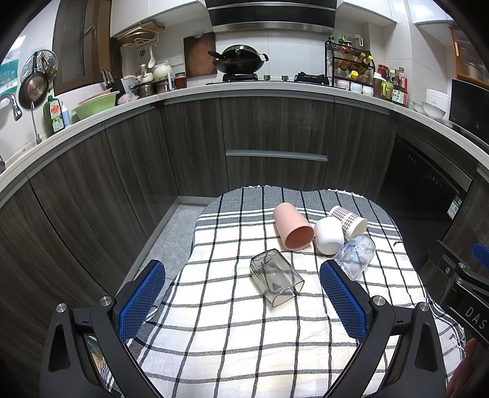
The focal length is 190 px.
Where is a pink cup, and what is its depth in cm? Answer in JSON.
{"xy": [293, 227], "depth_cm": 37.8}
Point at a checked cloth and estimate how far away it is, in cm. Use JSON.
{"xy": [232, 331], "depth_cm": 27.2}
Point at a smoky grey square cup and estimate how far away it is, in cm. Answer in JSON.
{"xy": [277, 277], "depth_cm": 30.3}
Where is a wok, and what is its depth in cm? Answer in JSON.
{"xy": [238, 60], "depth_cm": 83.9}
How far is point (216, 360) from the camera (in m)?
0.225
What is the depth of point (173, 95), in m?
0.856
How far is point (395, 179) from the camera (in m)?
0.787
